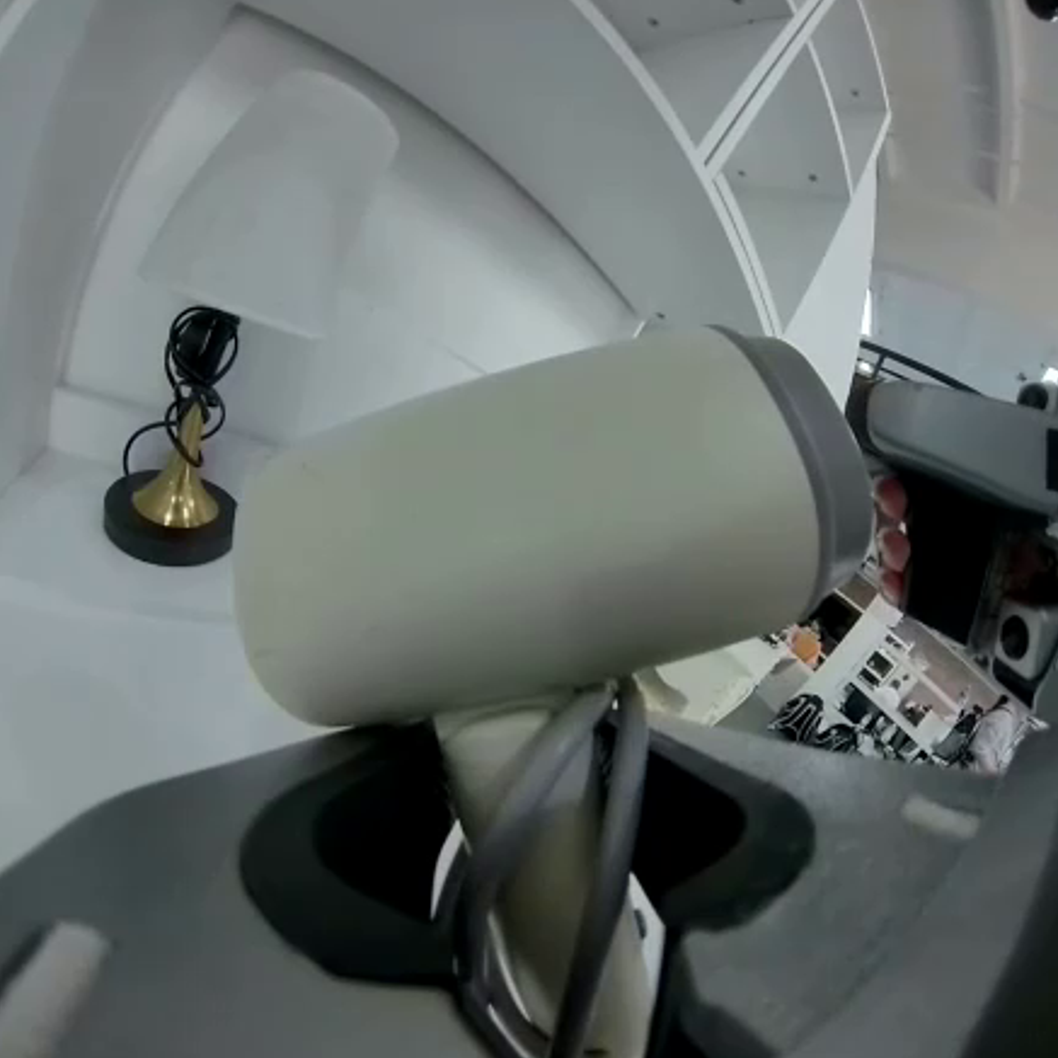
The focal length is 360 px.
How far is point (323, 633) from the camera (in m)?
0.07
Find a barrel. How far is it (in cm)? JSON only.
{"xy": [541, 529], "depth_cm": 6.9}
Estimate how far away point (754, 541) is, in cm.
6.8
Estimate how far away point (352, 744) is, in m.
0.08
